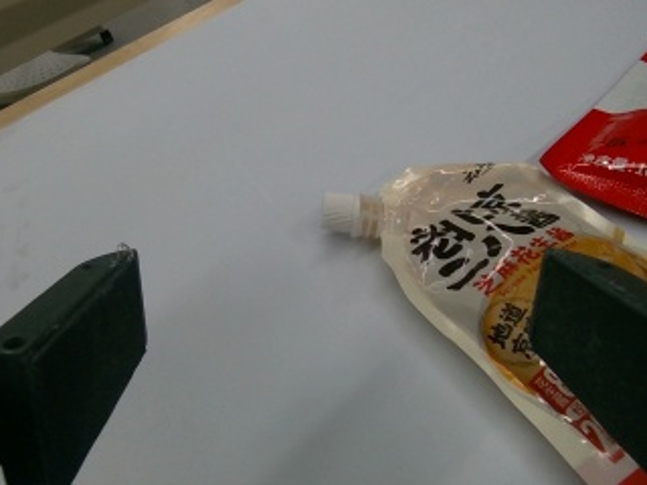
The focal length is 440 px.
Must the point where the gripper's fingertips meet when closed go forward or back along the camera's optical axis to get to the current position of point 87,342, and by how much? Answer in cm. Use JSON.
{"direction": "back", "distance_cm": 4.4}

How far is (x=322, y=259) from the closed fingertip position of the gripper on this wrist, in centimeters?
9.2

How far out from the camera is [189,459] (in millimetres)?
157

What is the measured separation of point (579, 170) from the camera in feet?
0.654

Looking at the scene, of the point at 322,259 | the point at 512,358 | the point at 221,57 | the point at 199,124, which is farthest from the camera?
the point at 221,57

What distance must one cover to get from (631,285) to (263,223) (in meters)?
0.171

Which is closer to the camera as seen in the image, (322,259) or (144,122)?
(322,259)

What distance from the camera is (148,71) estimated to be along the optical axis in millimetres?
356

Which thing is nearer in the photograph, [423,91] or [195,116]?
[423,91]

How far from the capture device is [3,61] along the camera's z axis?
111.8 centimetres

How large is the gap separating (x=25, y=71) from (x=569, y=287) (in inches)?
77.94

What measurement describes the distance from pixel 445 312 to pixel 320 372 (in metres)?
0.054

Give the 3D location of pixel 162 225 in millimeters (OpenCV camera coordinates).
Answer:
(-89, -10, 237)

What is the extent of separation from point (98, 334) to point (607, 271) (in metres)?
0.092

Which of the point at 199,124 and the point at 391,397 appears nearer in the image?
the point at 391,397

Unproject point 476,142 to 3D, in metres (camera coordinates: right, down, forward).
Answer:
(0.081, -0.054, 0.242)

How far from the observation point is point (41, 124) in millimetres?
329

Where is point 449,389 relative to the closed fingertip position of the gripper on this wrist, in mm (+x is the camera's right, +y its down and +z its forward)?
(44, 45, 48)

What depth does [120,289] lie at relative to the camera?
0.263 ft

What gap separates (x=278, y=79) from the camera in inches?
12.39

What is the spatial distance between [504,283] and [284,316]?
89mm

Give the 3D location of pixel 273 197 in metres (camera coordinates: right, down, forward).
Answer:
(-0.027, -0.025, 0.238)

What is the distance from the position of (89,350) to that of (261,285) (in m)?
0.132

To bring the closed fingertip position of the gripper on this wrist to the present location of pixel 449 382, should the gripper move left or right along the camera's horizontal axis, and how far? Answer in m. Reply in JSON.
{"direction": "right", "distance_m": 0.045}

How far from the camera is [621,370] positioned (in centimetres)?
7.7

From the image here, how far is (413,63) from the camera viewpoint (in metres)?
0.300

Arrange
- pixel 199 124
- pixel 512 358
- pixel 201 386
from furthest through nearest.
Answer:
pixel 199 124 → pixel 201 386 → pixel 512 358
